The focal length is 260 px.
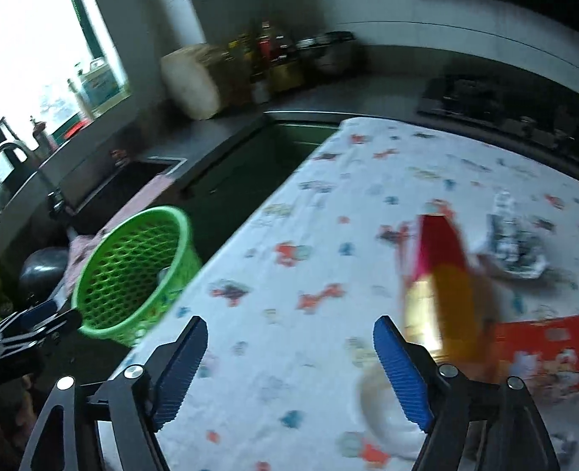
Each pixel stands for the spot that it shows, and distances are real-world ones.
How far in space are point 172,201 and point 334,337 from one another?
51.2cm

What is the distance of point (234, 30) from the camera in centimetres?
79.8

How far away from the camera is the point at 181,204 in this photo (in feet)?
1.978

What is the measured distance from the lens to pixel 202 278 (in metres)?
0.320

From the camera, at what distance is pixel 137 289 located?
50.3 centimetres

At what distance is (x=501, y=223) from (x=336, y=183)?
0.243m

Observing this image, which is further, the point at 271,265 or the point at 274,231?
the point at 274,231

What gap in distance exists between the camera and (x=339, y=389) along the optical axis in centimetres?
19.2

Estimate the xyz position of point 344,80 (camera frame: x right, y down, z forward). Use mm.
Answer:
(205, -583, 840)

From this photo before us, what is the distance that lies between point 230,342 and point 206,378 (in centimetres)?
4.6

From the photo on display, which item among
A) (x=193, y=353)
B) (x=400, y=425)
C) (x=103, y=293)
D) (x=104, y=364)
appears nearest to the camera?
(x=193, y=353)

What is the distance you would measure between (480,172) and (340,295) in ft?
1.026

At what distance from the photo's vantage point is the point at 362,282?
0.853ft

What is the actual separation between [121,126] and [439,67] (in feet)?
4.104

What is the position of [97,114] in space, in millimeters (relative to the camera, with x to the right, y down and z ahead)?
(-739, -484, 727)

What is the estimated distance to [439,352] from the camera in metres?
0.132

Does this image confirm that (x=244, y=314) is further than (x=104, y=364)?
No

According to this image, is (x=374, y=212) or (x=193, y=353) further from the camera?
(x=374, y=212)

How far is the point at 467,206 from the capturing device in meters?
0.290

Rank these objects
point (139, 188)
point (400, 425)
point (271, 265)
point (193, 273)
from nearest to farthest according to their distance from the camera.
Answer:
1. point (400, 425)
2. point (271, 265)
3. point (193, 273)
4. point (139, 188)

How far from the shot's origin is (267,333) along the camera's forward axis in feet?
0.810

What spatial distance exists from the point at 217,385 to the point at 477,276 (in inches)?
11.45

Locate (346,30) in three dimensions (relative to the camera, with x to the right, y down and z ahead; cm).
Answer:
(23.6, -86.6, 82.5)
